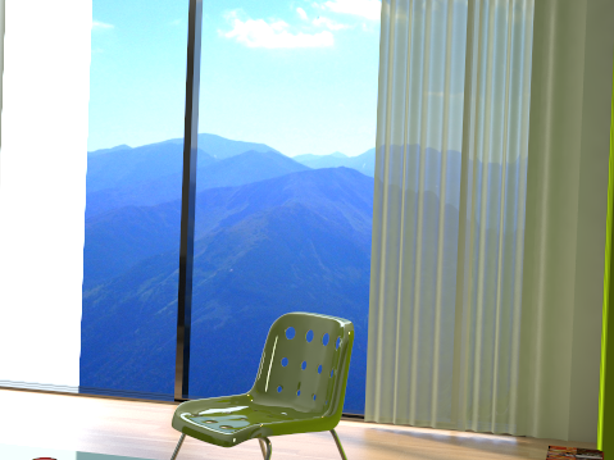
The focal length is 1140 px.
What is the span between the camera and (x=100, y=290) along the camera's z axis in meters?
12.2

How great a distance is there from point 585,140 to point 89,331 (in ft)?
25.2

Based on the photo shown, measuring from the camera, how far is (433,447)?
17.8ft

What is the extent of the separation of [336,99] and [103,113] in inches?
98.9

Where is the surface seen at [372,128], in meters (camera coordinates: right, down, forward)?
(0.70, -1.09, 12.21)

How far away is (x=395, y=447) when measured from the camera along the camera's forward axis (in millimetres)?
5395

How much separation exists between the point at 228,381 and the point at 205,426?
28.9 ft

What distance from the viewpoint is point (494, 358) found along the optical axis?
18.7ft

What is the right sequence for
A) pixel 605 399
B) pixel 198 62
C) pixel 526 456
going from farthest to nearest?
pixel 198 62
pixel 526 456
pixel 605 399

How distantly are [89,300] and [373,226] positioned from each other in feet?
22.8

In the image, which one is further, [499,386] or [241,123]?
[241,123]

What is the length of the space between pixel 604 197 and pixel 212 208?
7.22 metres

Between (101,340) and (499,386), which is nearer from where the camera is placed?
(499,386)

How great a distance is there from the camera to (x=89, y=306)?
40.0ft

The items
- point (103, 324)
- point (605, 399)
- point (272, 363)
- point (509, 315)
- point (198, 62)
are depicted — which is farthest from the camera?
point (103, 324)

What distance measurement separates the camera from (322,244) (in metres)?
12.3

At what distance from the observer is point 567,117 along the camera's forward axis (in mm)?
5560

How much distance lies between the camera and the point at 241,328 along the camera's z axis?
40.9 feet

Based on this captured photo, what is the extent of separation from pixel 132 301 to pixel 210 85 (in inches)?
98.7

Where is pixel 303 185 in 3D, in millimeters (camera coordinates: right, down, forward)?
(-43, -489, 12349)

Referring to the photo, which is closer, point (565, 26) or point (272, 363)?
point (272, 363)

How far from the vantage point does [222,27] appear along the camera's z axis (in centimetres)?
1235

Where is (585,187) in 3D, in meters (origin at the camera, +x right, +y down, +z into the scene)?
(1.38, -0.21, 5.67)
